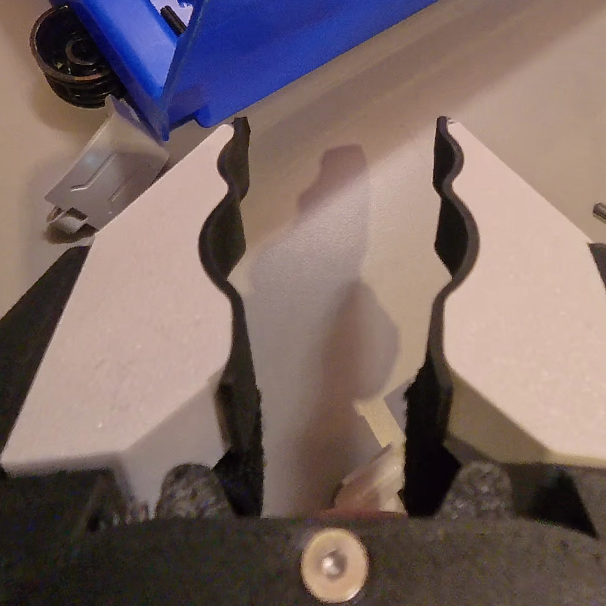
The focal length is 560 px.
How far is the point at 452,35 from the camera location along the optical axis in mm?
217

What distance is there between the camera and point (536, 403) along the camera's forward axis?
7.0cm

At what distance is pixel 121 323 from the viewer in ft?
0.27

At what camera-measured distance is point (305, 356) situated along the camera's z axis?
0.20 metres

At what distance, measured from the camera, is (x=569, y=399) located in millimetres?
70

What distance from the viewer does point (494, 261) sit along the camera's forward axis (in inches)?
3.44

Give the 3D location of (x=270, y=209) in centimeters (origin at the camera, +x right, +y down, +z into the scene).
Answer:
(-1.0, -3.6, 19.8)

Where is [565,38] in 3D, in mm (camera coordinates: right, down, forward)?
(119, -120, 225)

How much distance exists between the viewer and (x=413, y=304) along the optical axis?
202 millimetres

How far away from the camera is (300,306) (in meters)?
0.20

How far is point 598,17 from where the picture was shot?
0.23m
